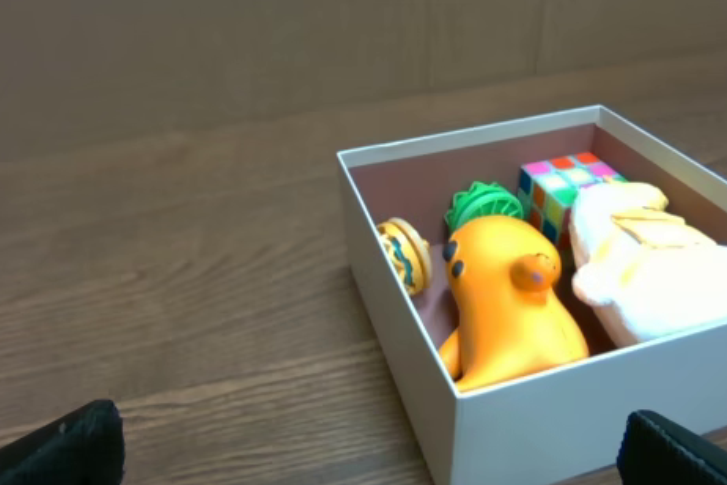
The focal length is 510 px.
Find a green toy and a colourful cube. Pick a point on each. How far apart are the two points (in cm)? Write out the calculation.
Green toy: pixel (487, 199), depth: about 34.1 cm
Colourful cube: pixel (553, 180), depth: about 34.2 cm
Gap across the image: about 4.7 cm
Depth gap = 34.2 - 34.1 = 0.1 cm
Straight-line distance = sqrt(gap across the image^2 + depth gap^2) = sqrt(4.7^2 + 0.1^2) = 4.7 cm
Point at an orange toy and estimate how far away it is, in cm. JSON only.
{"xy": [518, 336], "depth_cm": 23.3}
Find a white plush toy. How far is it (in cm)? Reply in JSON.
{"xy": [664, 282], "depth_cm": 24.0}
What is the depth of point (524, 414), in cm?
19.0
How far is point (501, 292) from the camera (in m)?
0.26
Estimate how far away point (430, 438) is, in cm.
22.5
